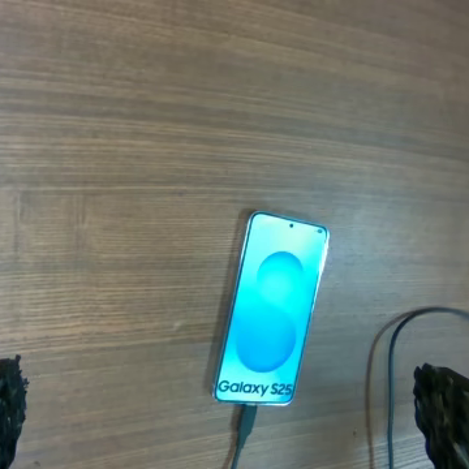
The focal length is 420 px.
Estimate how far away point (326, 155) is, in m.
0.34
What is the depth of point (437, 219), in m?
0.39
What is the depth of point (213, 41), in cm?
29.7
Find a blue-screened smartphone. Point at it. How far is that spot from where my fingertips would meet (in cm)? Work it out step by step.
Where the fingertips would meet: at (224, 385), depth ≈ 9.5 cm
Blue-screened smartphone: at (284, 249), depth ≈ 32.4 cm
Forward = object depth − fingertip depth = 32.4 − 9.5 = 22.9 cm
Right of the fingertips ≈ 4.4 cm
Down from the fingertips ≈ -2.3 cm
Total distance = √(forward² + right² + down²) = √(22.9² + 4.4² + (-2.3)²) = 23.4 cm
